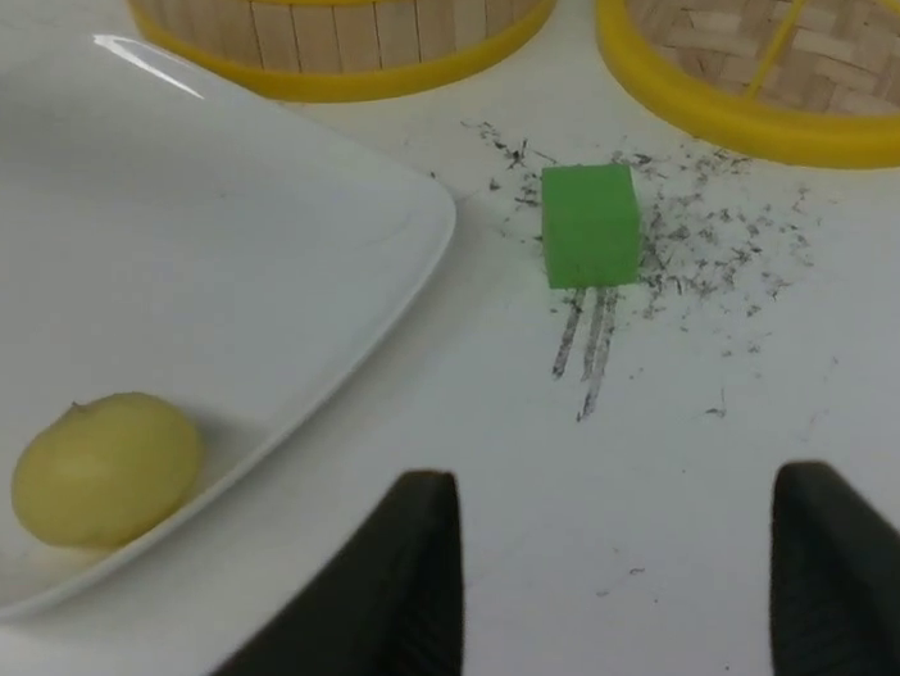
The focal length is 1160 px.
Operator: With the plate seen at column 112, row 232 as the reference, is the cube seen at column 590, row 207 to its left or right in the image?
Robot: right
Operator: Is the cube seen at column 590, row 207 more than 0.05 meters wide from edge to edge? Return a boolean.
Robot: False
